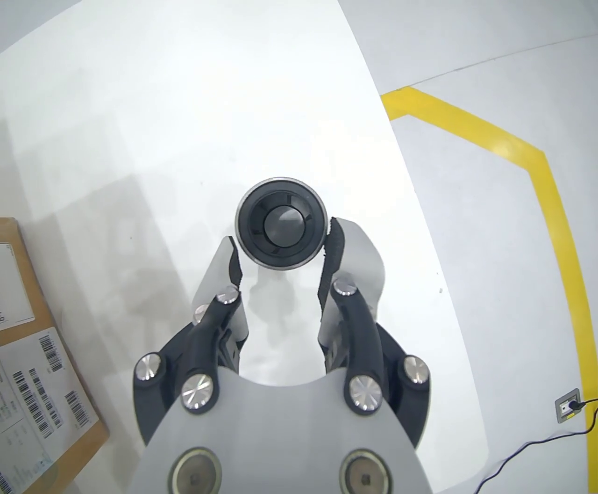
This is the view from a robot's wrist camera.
Q: Find the depth of the point at column 288, row 29. (in centimetres) Format: JSON
A: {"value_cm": 18.2}
Q: Report the depth value at the point at column 126, row 32. (in centimetres) Format: JSON
A: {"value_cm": 18.5}
Q: Who's farther from the camera here, the point at column 302, row 378 or the point at column 434, row 88? Format: JSON
A: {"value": "point at column 434, row 88"}
Q: Which of the point at column 76, row 341 and the point at column 392, row 72 is at the front, depth-wise? Format: JSON
A: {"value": "point at column 76, row 341"}
